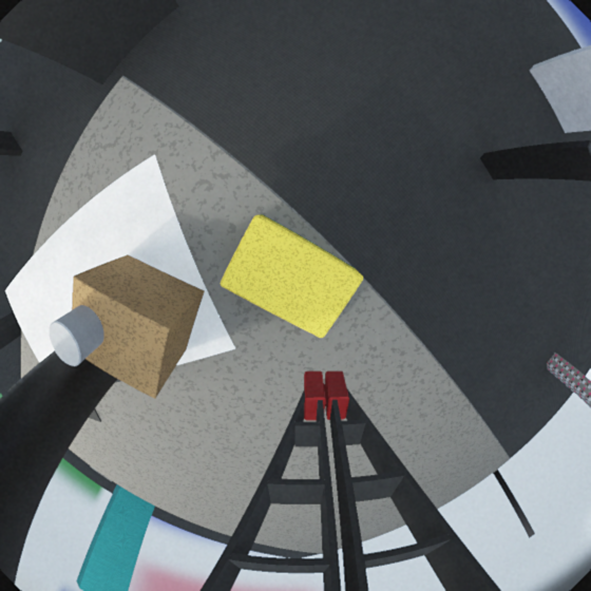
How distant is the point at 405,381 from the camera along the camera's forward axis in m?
0.283

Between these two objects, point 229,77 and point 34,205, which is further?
point 34,205

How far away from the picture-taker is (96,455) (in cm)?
36.0

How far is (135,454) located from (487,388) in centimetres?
230.5

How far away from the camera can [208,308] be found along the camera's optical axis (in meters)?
0.244

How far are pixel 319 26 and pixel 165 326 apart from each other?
1.556 m

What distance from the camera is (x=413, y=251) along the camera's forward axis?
1182mm

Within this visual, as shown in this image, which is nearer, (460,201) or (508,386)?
(460,201)

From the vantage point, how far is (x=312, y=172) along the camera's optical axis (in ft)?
3.450

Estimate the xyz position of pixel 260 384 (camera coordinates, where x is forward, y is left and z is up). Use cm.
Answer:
(27.7, 4.1, -10.4)

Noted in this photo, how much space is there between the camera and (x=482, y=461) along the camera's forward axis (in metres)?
0.395

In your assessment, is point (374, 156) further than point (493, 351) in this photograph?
No

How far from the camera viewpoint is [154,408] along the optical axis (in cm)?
29.4

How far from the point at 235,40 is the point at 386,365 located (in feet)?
5.039

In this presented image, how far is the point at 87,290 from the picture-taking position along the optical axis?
14.6cm

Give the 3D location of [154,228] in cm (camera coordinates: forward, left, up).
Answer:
(21.4, 13.9, 6.6)

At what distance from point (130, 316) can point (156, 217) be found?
0.109 meters
